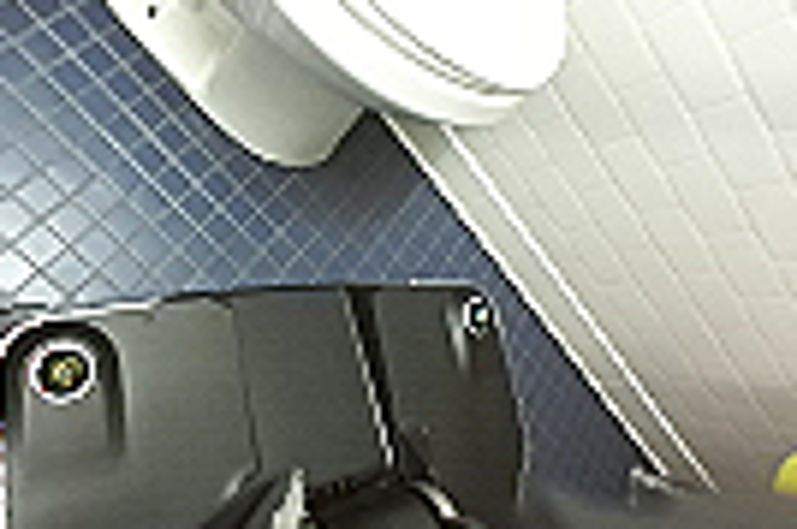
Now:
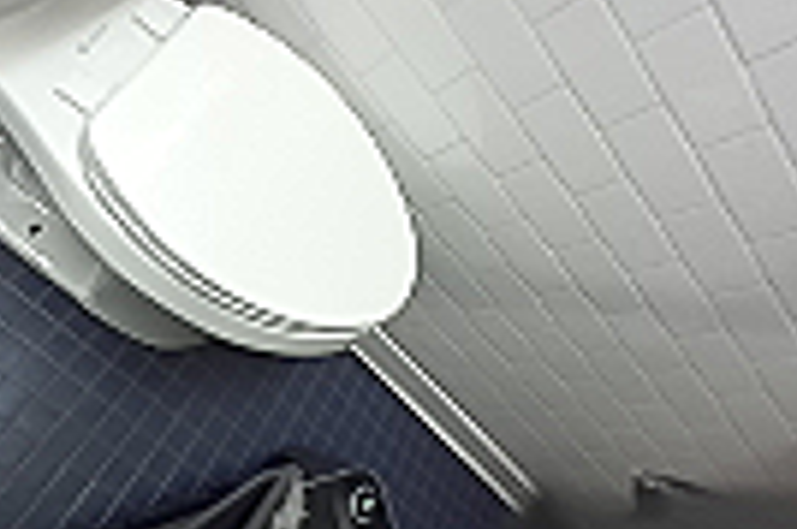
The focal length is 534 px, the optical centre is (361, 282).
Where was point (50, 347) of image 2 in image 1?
[162, 134]
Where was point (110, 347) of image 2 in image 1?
[219, 149]
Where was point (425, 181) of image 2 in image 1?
out of view
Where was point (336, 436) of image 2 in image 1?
hidden
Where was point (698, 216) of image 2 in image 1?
out of view
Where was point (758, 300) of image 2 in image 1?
out of view
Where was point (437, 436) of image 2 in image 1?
[532, 315]
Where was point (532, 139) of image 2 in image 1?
out of view
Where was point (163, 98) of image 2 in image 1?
out of view
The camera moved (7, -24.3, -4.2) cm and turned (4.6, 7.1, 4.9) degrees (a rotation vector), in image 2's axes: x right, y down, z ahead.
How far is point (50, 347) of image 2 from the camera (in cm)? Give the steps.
Same point in image 1: (162, 134)
Lens distortion: small
Without the rotation = (162, 134) rotated by (-4.6, -7.1, -4.9) degrees = (76, 193)
Parallax in y = 193 - 347 = -154 px
Pixels from centre = 193 - 282 = -89 px
Depth = (focal length * move down - pixels from centre * move ahead) / parallax = (534 * (-24.3) - (-89) * (-4.2)) / (-154) = (-12976.2 - 373.8) / (-154) = -13350 / (-154) = 86.7 cm
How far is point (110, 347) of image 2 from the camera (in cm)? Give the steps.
Same point in image 1: (219, 149)
Lens distortion: small
Without the rotation = (219, 149) rotated by (-4.6, -7.1, -4.9) degrees = (139, 205)
Parallax in y = 205 - 347 = -142 px
Pixels from centre = 205 - 282 = -77 px
Depth = (focal length * move down - pixels from centre * move ahead) / parallax = (534 * (-24.3) - (-77) * (-4.2)) / (-142) = (-12976.2 - 323.4) / (-142) = -13299.6 / (-142) = 93.7 cm
